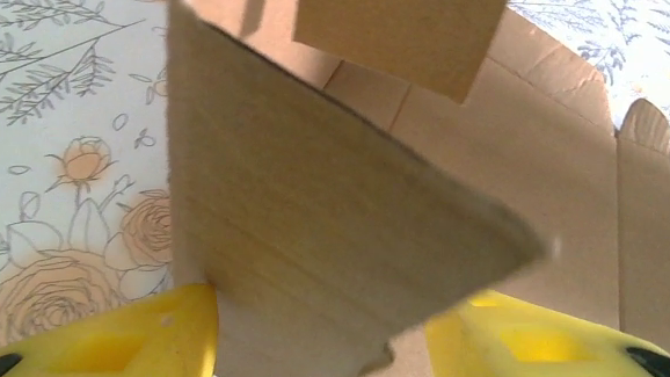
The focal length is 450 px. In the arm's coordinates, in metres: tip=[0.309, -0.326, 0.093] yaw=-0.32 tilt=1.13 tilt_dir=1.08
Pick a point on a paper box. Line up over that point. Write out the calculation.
Paper box: at (339, 223)
Spot straight below the gripper: (248, 368)
Error right in the image: about -0.012 m (measured parallel to the ground, though from here the point appears right of the landing spot)
Error up in the image: about -0.003 m
Image right, in the arm's axes = (cos(yaw), sin(yaw)) = (cos(-0.32), sin(-0.32)) = (0.949, -0.315)
Image up, in the arm's axes = (-sin(yaw), cos(yaw)) = (0.315, 0.949)
Move = error right * image right + error up * image up = -0.012 * (0.949, -0.315) + (-0.003) * (0.315, 0.949) = (-0.012, 0.001) m
New position = tip + move = (0.309, -0.326) + (-0.012, 0.001) = (0.297, -0.325) m
Length of the move = sqrt((-0.012)^2 + 0.001^2) = 0.012 m
Lined up before moving (within 0.02 m)? 0.012 < 0.02, so yes
